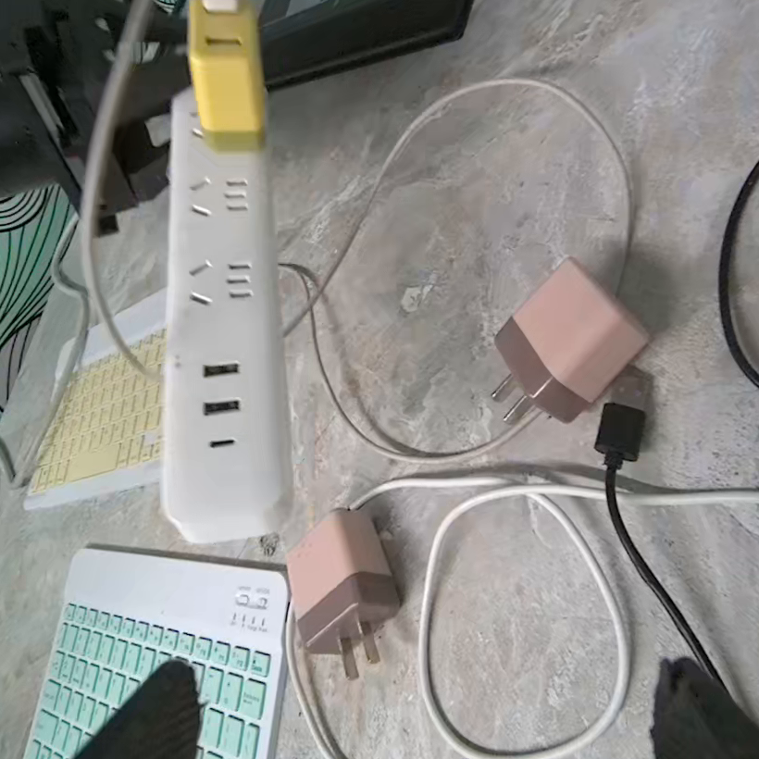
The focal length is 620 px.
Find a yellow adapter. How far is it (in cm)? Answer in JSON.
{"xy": [223, 80], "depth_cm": 23.8}
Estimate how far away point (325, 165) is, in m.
0.414
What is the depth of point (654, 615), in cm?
20.7
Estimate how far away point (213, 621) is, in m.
0.338
